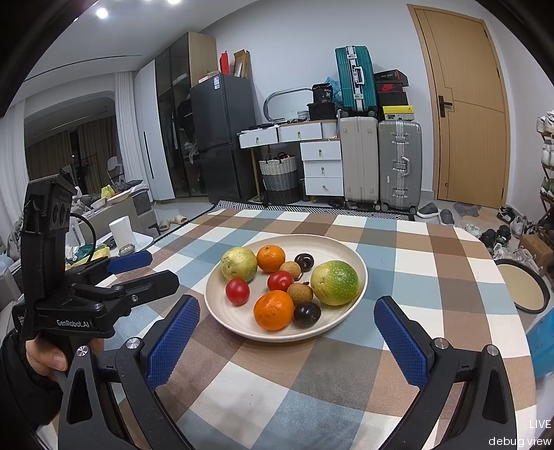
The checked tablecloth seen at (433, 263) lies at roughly 27 centimeters from the camera.
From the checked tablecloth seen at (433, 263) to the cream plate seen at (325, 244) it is 17 centimeters.
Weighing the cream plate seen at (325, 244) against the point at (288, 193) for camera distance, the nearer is the cream plate seen at (325, 244).
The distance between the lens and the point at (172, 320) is 8 centimeters.
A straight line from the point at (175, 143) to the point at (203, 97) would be 89 centimeters long.
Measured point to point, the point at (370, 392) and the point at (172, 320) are 16 centimeters apart.
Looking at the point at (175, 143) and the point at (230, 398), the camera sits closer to the point at (230, 398).
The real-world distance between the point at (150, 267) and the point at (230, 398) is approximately 32 centimeters.
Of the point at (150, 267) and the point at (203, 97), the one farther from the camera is the point at (203, 97).
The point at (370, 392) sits 13 centimeters from the camera.
